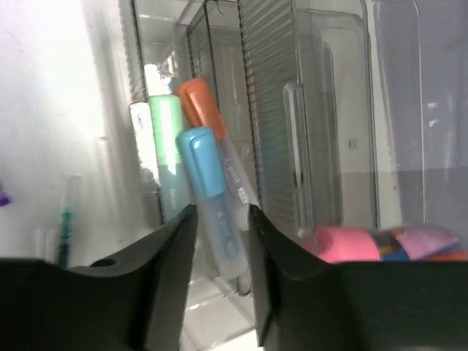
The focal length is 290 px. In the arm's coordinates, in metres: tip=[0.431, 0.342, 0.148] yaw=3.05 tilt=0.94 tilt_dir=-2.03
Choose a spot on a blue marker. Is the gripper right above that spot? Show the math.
Blue marker: at (212, 197)
Spot straight below the gripper: (190, 201)
Offset right in the picture ≈ 0.014 m
Offset up in the picture ≈ 0.002 m
Picture right, in the arm's axes = (cos(yaw), sin(yaw)) = (cos(3.05), sin(3.05)) = (-0.996, 0.091)
Picture up, in the arm's axes = (-sin(yaw), cos(yaw)) = (-0.091, -0.996)
Move = offset right × picture right + offset up × picture up = 0.014 × (-0.996, 0.091) + 0.002 × (-0.091, -0.996) = (-0.014, -0.001) m
New position = tip + move = (0.431, 0.342) + (-0.014, -0.001) = (0.417, 0.341) m
Length of the move = √((-0.014)² + (-0.001)²) = 0.014 m
Lined up (within 0.02 m)? 0.014 < 0.02, so yes
